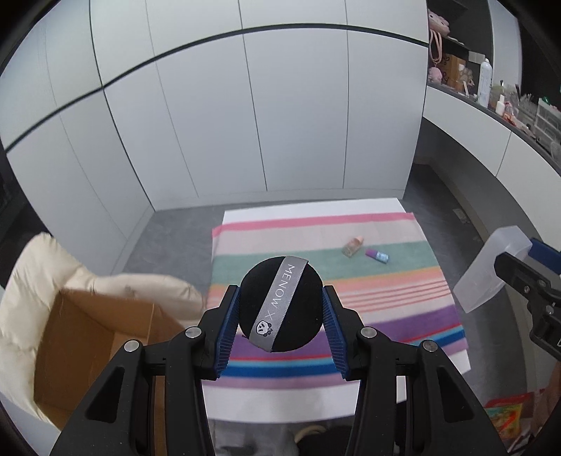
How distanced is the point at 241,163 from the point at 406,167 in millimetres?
999

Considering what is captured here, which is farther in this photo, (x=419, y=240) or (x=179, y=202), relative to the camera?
(x=179, y=202)

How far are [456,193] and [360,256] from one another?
4.909 ft

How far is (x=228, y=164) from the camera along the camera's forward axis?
1.191 metres

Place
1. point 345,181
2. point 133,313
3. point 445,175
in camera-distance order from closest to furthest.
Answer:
point 133,313 < point 345,181 < point 445,175

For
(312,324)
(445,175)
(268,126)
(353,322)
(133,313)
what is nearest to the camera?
(353,322)

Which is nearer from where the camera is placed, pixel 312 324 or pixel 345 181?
pixel 312 324

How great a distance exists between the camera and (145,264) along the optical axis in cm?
112.9

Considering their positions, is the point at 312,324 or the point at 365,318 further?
the point at 365,318

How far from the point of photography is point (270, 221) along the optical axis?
59.3 centimetres

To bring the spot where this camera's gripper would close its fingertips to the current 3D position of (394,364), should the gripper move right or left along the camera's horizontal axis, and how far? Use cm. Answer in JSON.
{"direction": "right", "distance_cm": 4.1}

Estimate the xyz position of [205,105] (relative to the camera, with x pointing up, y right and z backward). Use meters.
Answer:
(0.677, -0.377, -0.921)

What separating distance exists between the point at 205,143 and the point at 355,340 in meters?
1.240

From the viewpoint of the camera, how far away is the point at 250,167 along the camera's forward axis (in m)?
1.201

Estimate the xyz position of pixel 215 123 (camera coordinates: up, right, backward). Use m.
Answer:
(0.603, -0.336, -0.999)

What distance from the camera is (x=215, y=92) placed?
0.869m

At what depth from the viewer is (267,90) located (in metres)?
0.867

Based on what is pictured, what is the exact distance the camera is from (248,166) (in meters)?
1.197

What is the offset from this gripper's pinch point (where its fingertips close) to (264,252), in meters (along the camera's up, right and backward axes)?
(-0.002, -0.035, -0.390)

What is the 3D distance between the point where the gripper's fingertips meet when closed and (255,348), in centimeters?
29.4

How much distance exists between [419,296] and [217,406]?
0.464 meters

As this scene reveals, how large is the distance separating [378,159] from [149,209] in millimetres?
1599

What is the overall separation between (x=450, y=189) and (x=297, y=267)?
6.214 feet

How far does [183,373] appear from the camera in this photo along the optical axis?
55mm

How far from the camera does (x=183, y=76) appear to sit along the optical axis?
785 mm

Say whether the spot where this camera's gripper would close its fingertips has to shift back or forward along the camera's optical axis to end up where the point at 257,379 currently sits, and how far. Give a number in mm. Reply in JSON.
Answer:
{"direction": "forward", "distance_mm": 193}

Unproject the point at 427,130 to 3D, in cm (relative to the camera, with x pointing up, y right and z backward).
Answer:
(91.7, 128.4, -136.9)
